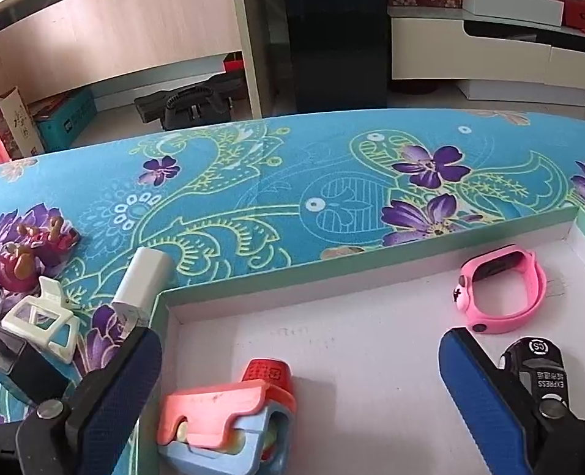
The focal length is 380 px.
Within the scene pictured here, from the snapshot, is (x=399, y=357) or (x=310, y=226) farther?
(x=310, y=226)

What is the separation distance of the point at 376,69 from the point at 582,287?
1.129m

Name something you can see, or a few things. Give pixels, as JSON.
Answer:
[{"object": "pink band", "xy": [502, 292]}]

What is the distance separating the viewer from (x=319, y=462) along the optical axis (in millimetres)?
157

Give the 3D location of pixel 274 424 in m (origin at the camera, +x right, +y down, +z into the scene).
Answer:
(-0.007, 0.074, 0.135)

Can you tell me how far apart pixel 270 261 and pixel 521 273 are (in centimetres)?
17.1

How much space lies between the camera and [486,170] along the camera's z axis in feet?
0.955

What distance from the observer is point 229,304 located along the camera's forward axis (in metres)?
0.221

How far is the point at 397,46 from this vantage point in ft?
3.644

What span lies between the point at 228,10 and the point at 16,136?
942 mm

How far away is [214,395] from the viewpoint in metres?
0.149

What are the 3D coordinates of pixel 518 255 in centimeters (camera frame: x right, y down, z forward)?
(14.4, 1.2, 20.8)

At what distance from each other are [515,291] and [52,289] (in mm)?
308

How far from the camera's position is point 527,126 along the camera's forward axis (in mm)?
330

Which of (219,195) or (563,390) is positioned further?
(219,195)

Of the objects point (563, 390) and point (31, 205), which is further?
point (31, 205)

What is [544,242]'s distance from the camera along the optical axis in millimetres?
226

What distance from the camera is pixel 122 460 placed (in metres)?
0.164
